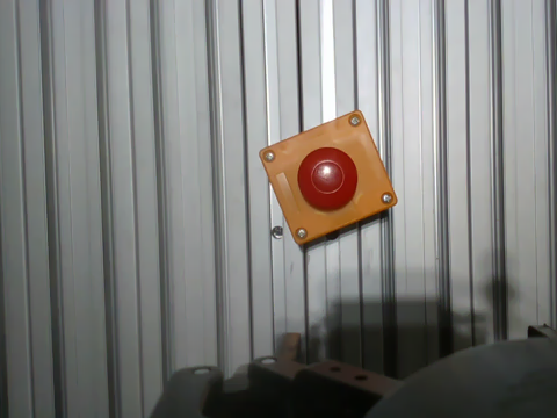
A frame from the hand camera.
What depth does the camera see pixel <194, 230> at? ~43.4 centimetres
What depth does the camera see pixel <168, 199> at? ~43.6 centimetres
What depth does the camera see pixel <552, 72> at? ~40.6 centimetres
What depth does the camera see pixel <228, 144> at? ~43.1 centimetres
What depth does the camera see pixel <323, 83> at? ~42.3 centimetres
